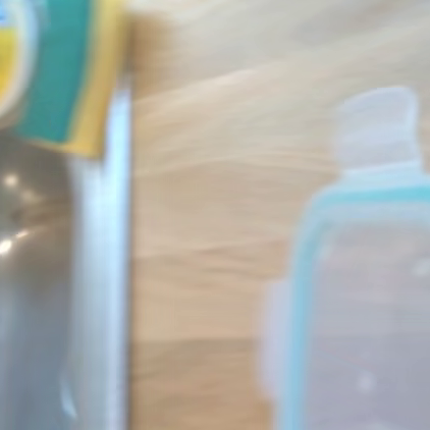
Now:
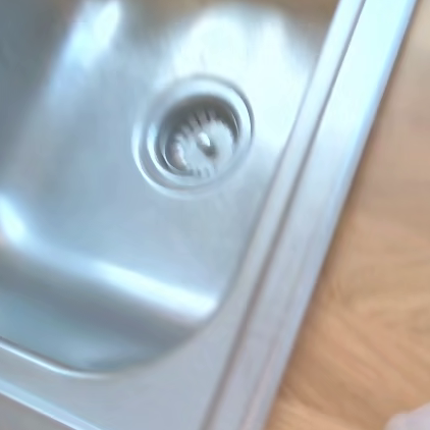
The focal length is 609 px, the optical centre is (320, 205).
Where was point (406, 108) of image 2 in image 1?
[147, 414]
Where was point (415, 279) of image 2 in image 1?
out of view
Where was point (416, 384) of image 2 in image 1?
out of view
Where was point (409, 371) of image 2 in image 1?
out of view
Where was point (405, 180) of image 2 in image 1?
out of view
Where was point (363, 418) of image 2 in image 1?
out of view
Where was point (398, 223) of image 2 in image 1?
out of view
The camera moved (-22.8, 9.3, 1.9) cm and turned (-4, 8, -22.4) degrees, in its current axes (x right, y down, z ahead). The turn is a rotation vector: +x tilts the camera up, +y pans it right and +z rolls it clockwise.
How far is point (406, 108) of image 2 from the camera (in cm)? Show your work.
In image 1: (147, 414)
Lens distortion: small
Corrected for the turn = (147, 414) rotated by (4, -8, 22.4) degrees = (-6, 278)
Parallax in x = -6 - 406 = -412 px
Pixels from centre = -6 - 320 = -326 px
Depth = (focal length · move right - pixels from centre · move ahead) / parallax = (609 · (-22.8) - (-326) · 1.9) / (-412) = (-13885.2 - (-619.4)) / (-412) = -13265.8 / (-412) = 32.2 cm
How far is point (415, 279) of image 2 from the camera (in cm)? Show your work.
In image 1: out of view, so can't triangulate
Depth ≈ 29.9 cm
